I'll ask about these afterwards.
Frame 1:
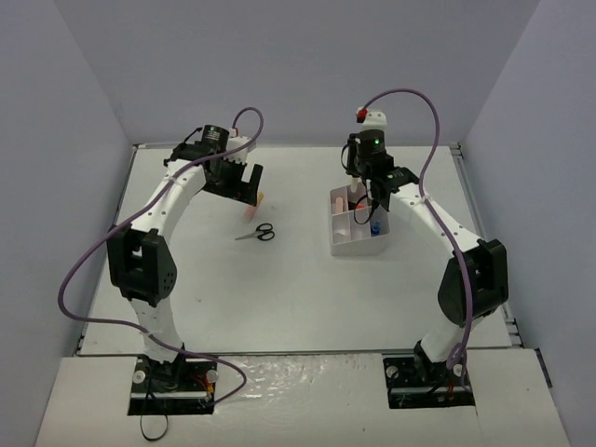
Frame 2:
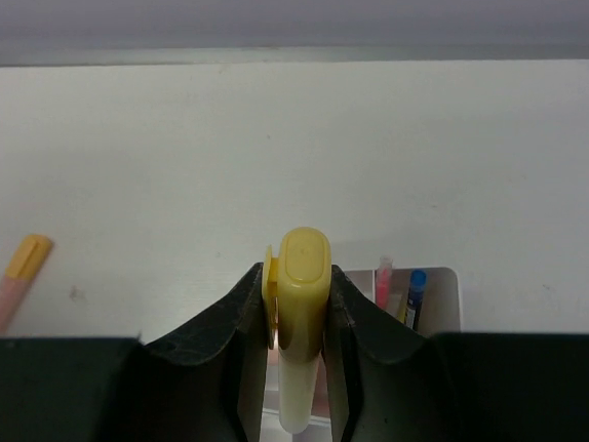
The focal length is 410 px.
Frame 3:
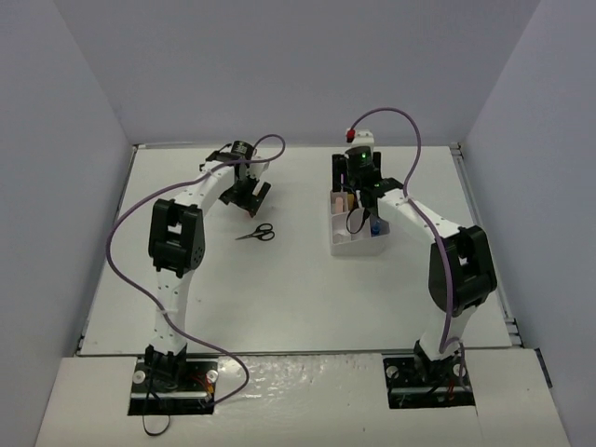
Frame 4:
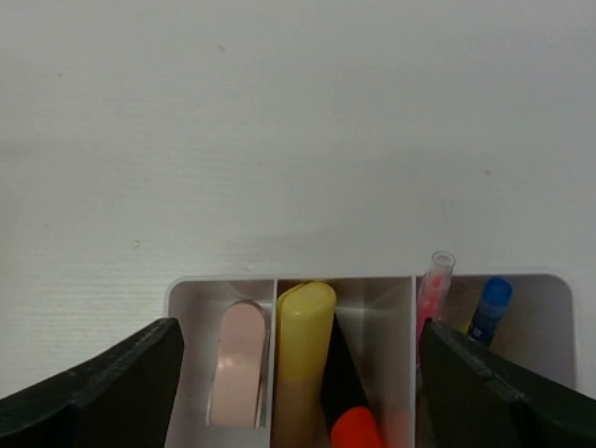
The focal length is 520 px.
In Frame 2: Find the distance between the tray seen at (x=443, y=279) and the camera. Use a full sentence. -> The tray seen at (x=443, y=279) appears at a camera distance of 247 millimeters.
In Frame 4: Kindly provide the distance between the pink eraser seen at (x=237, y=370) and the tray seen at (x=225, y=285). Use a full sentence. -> The tray seen at (x=225, y=285) lies at a distance from the pink eraser seen at (x=237, y=370) of about 47 millimeters.
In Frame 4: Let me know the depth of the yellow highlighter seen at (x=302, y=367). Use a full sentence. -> From where the picture was taken, the yellow highlighter seen at (x=302, y=367) is about 210 millimeters away.
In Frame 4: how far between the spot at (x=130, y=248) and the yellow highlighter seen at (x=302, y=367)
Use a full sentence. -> The yellow highlighter seen at (x=302, y=367) lies at a distance from the spot at (x=130, y=248) of about 140 millimeters.
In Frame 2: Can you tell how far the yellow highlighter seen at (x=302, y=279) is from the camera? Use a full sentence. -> The yellow highlighter seen at (x=302, y=279) appears at a camera distance of 108 millimeters.
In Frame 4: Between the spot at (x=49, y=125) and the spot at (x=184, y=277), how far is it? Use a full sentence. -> The spot at (x=184, y=277) and the spot at (x=49, y=125) are 157 millimeters apart.
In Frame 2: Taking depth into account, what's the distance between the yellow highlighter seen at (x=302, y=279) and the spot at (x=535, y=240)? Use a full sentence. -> The distance from the yellow highlighter seen at (x=302, y=279) to the spot at (x=535, y=240) is 347 millimeters.
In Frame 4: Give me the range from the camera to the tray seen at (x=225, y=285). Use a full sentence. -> Relative to the camera, the tray seen at (x=225, y=285) sits at a depth of 229 millimeters.
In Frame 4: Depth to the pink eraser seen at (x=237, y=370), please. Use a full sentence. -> By my estimate, the pink eraser seen at (x=237, y=370) is 247 millimeters from the camera.
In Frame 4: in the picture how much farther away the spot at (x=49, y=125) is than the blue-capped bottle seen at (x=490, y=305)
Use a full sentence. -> From the viewpoint, the spot at (x=49, y=125) is farther than the blue-capped bottle seen at (x=490, y=305) by approximately 132 millimeters.
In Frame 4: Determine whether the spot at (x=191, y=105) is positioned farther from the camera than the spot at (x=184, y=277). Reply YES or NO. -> YES
